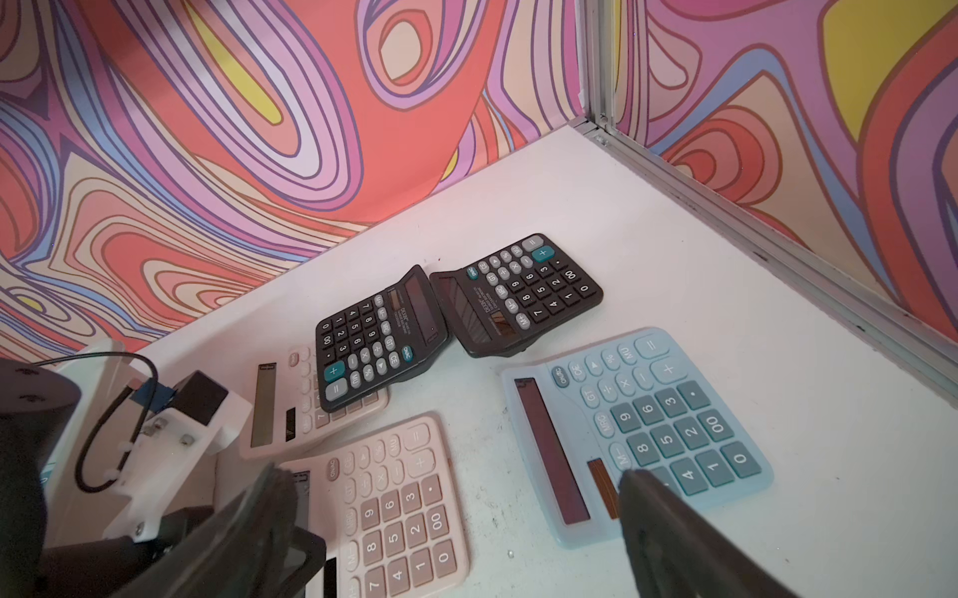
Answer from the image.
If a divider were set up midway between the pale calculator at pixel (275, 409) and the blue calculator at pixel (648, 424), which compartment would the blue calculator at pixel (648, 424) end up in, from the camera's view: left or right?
right

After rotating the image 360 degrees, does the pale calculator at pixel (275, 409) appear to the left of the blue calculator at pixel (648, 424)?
yes

